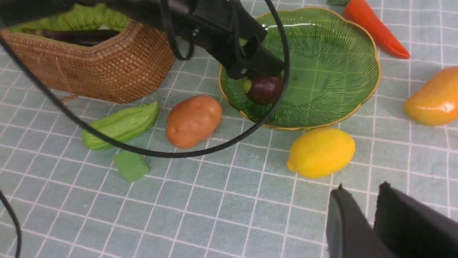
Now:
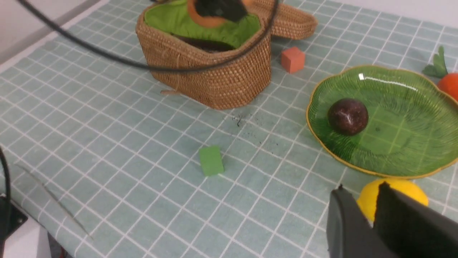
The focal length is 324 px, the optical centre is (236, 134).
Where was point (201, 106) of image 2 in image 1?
[107, 105]
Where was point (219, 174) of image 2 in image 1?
[145, 175]
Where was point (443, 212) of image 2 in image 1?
[372, 146]
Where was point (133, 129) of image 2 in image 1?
[37, 153]
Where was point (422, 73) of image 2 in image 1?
[327, 5]
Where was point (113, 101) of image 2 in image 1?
[6, 126]
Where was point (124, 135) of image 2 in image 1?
[29, 163]
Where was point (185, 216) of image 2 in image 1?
[119, 232]
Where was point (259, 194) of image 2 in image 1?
[193, 183]
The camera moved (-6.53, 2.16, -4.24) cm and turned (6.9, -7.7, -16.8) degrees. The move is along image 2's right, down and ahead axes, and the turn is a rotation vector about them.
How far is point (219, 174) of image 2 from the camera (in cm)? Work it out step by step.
Match in image 1: (145, 175)
Lens distortion: small
Corrected for the turn = (145, 175) rotated by (-6.9, 7.7, 16.8) degrees = (175, 191)
Shift in x = 175 - 219 = -44 px
Pixels from centre = 175 - 236 = -61 px
Depth = (focal length * move right - pixels from centre * move ahead) / shift = (324 * (-6.53) - (-61) * (-4.24)) / (-44) = (-2115.72 - 258.64) / (-44) = -2374.36 / (-44) = 54.0 cm
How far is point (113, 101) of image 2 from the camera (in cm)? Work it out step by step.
Match in image 1: (6, 126)
Lens distortion: small
Corrected for the turn = (6, 126) rotated by (-6.9, 7.7, 16.8) degrees = (72, 109)
Shift in x = 72 - 113 = -41 px
Pixels from centre = 72 - 236 = -164 px
Depth = (focal length * move right - pixels from centre * move ahead) / shift = (324 * (-6.53) - (-164) * (-4.24)) / (-41) = (-2115.72 - 695.36) / (-41) = -2811.08 / (-41) = 68.6 cm
